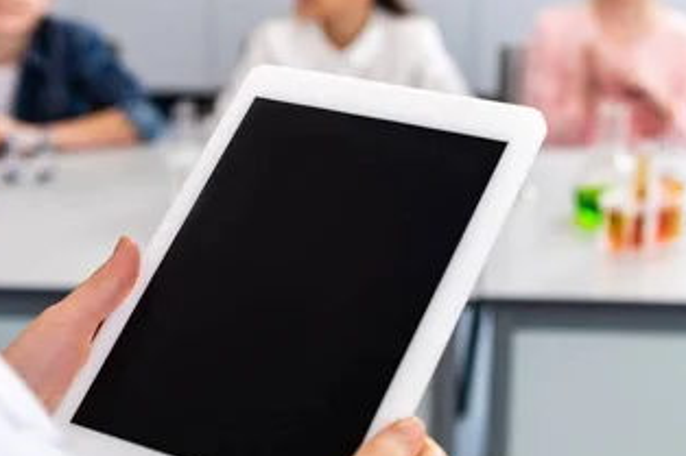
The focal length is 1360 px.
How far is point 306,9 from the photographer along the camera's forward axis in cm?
306

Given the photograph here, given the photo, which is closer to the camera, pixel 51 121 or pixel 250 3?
pixel 51 121

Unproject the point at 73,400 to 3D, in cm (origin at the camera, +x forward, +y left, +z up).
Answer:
(75, 15, -9)

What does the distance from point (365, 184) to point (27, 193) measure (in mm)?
1623

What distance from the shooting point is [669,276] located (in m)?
1.88

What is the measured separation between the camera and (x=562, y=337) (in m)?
1.85

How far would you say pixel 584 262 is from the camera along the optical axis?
1.92 metres

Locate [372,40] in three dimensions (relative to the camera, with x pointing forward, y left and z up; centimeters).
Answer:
(298, -6, 41)

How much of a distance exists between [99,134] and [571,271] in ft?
3.58

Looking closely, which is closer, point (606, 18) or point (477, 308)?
point (477, 308)

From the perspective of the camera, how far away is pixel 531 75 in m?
2.92

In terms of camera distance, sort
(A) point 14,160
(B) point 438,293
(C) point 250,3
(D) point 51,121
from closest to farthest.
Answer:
(B) point 438,293 → (A) point 14,160 → (D) point 51,121 → (C) point 250,3

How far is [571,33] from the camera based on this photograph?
116 inches

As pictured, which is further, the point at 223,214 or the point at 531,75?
the point at 531,75

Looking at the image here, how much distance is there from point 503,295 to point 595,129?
0.96m

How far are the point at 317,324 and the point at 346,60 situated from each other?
7.55 ft

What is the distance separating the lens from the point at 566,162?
8.08 feet

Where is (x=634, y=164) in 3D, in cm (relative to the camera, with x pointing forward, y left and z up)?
(222, -48, 10)

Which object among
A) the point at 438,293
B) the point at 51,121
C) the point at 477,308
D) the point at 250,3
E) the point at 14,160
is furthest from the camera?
the point at 250,3

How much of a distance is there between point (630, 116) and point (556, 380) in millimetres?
985

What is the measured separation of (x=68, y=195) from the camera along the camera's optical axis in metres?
2.24

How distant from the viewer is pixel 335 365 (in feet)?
2.25

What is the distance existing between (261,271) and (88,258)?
1.19 meters
